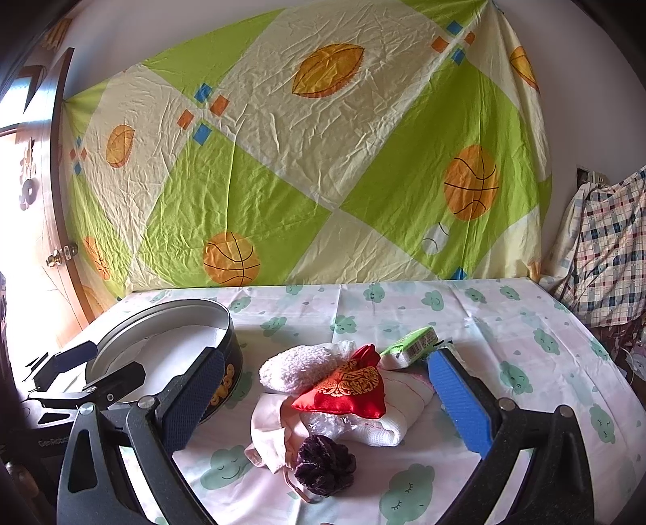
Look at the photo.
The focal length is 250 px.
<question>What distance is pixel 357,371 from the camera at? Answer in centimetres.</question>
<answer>The camera is 22.7 centimetres from pixel 357,371.</answer>
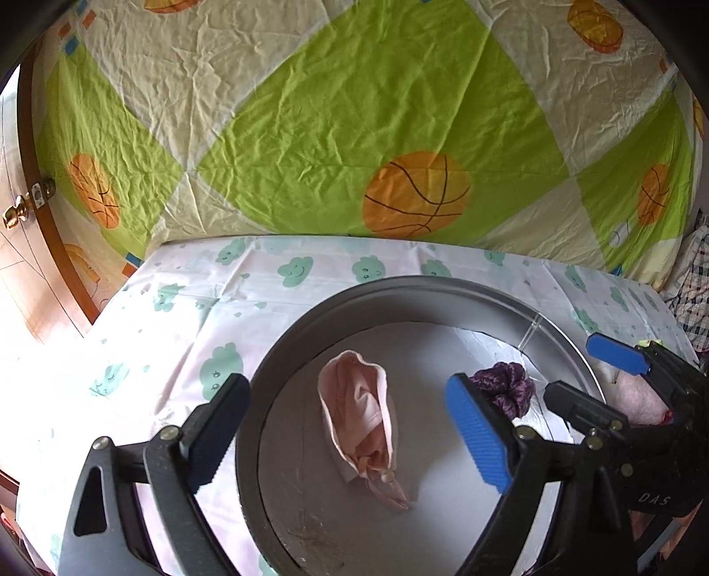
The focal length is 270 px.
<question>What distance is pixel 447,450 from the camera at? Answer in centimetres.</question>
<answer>The camera is 17.7 centimetres from pixel 447,450.</answer>
